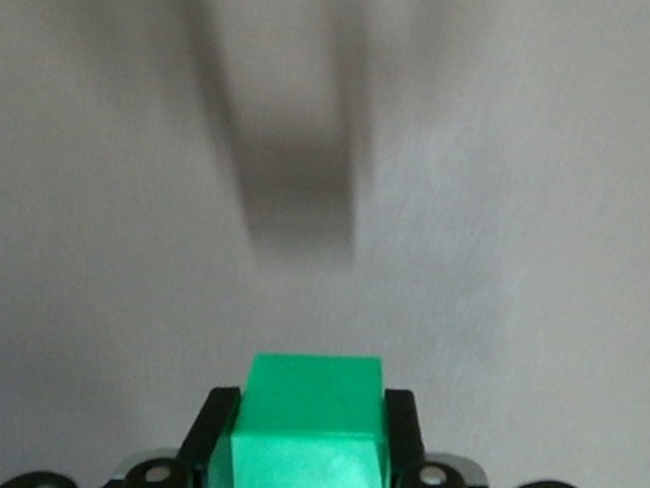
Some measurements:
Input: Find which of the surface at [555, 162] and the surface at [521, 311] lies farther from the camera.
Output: Probably the surface at [521, 311].
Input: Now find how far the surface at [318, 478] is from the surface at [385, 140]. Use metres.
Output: Roughly 0.107 metres in a straight line.
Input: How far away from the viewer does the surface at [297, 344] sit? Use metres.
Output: Approximately 0.247 metres.
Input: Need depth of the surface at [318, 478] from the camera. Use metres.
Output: It's roughly 0.139 metres from the lens.
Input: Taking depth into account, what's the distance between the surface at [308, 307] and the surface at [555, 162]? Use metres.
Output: 0.101 metres or so.
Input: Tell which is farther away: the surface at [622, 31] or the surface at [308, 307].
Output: The surface at [308, 307], I'd say.
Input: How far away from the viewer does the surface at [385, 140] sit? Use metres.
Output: The surface at [385, 140] sits about 0.202 metres away.
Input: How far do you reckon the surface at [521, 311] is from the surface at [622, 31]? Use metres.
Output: Around 0.103 metres.
